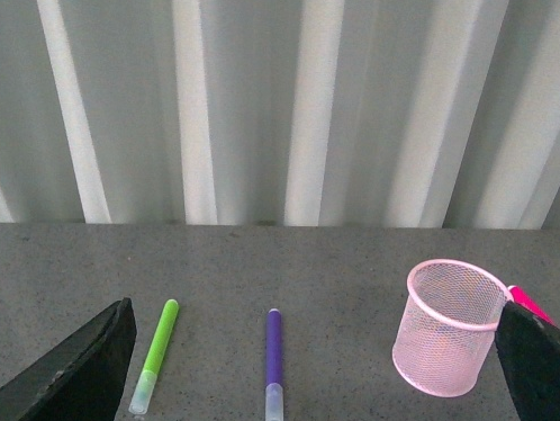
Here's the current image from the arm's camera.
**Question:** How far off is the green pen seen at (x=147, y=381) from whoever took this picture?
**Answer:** 40.4 cm.

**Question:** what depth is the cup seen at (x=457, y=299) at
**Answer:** 44.0 cm.

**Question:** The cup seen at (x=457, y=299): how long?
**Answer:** 12.6 cm.

